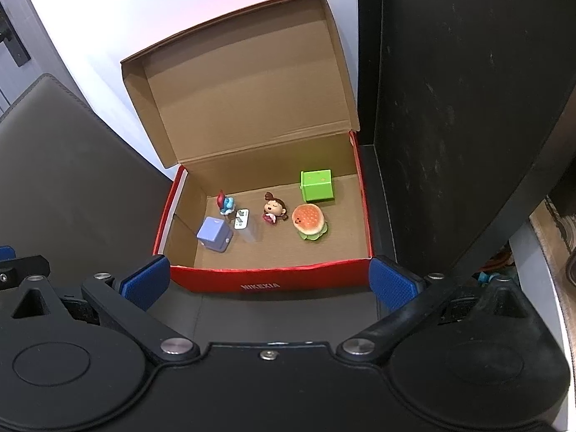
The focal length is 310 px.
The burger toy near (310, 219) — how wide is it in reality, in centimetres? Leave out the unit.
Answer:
4.8
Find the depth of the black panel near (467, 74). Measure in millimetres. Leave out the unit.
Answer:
174
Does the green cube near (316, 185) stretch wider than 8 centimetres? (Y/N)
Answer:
N
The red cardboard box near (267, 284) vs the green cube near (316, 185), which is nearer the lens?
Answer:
red cardboard box
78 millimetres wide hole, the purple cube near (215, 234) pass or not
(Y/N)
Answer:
Y
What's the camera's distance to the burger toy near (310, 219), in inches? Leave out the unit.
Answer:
18.4
